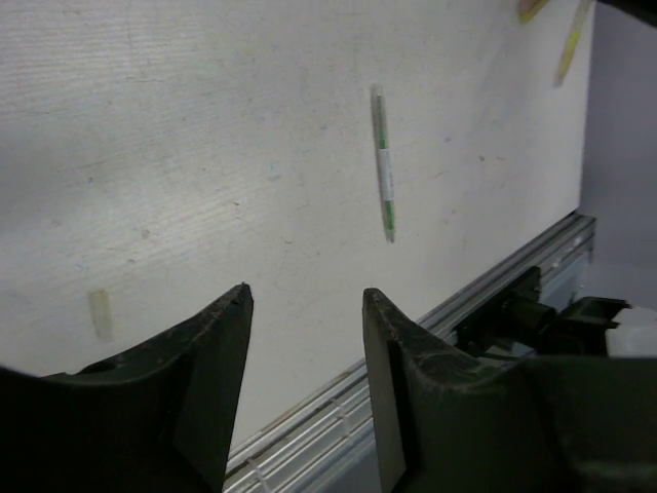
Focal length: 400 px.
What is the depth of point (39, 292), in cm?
23.1
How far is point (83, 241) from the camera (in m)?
0.239
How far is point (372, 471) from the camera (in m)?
0.480
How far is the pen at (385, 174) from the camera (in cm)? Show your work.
Real span ≈ 14.6 cm
Opposite edges: (376, 85), (392, 242)
Span in the image = √((392 − 376)² + (242 − 85)²) = 158 px
Depth = focal length × real span ÷ span in the image = 400 × 14.6 ÷ 158 = 37.0 cm
